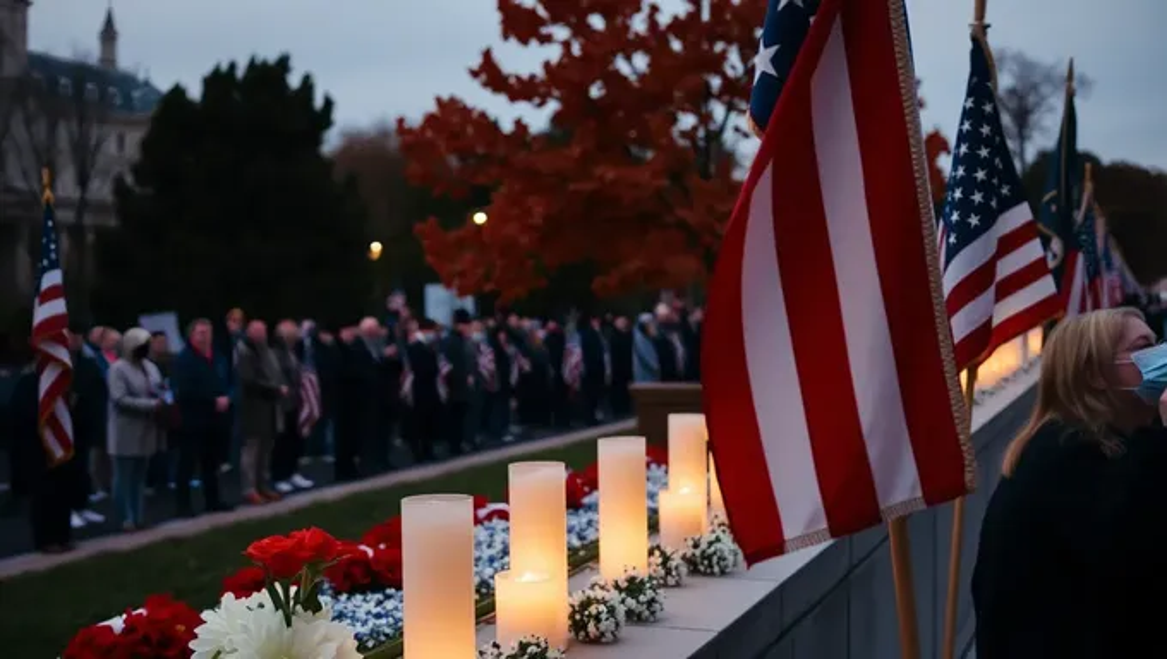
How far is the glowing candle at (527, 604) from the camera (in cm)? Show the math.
Edge pixels: (508, 570), (508, 648)
True size ≈ 25.8 cm
Size in pixels = 648 - 570 = 78 px
Focal length ≈ 1310 px
Distance from the camera = focal length * true size / size in pixels = 1310 * 25.8 / 78 = 433.3 cm
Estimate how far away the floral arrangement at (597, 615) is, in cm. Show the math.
Edge pixels: (595, 579), (595, 643)
True size ≈ 22.2 cm
Size in pixels = 643 - 579 = 64 px
Distance from the camera = focal length * true size / size in pixels = 1310 * 22.2 / 64 = 454.4 cm
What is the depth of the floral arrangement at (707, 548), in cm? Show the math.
Edge pixels: (686, 568), (736, 544)
True size ≈ 23.9 cm
Size in pixels = sqrt((736 - 686)^2 + (568 - 544)^2) = 55 px
Distance from the camera = focal length * true size / size in pixels = 1310 * 23.9 / 55 = 569.3 cm
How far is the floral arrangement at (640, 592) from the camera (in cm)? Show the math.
Edge pixels: (636, 569), (636, 622)
True size ≈ 19.5 cm
Size in pixels = 622 - 569 = 53 px
Distance from the camera = focal length * true size / size in pixels = 1310 * 19.5 / 53 = 482.0 cm
